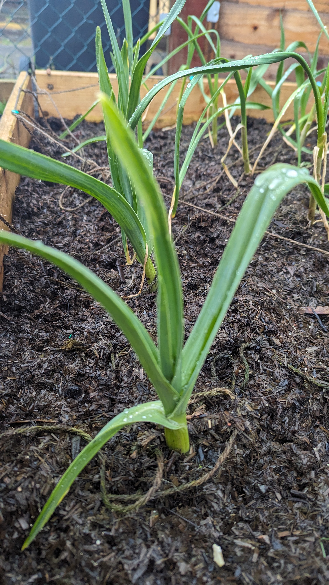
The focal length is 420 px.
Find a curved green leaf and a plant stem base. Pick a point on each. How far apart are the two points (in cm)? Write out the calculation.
Curved green leaf: at (161, 244), depth ≈ 30.7 cm
Plant stem base: at (178, 436), depth ≈ 41.8 cm
Difference across the image ≈ 18.0 cm
Depth difference = 41.8 − 30.7 = 11.1 cm
Total distance = √(difference across the image² + depth difference²) = √(18.0² + 11.1²) = 21.1 cm
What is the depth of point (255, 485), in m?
0.427
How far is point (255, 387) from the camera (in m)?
0.500
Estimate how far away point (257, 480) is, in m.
0.429
